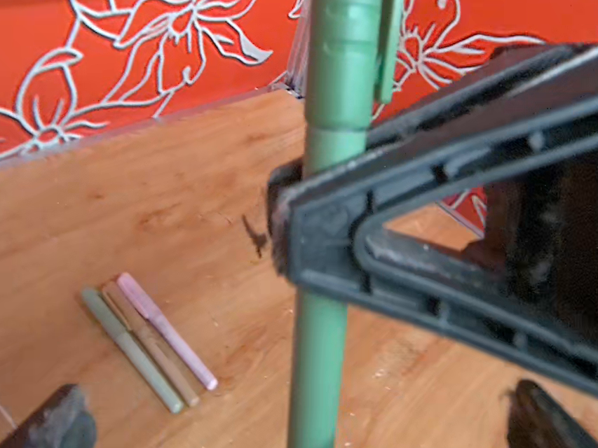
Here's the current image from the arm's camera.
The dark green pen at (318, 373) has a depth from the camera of 105 mm.
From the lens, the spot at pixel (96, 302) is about 450 mm away.
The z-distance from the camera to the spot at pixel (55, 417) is 91 mm.
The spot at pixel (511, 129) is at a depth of 81 mm.
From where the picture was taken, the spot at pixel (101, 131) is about 648 mm away.
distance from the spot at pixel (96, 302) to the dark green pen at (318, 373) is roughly 395 mm
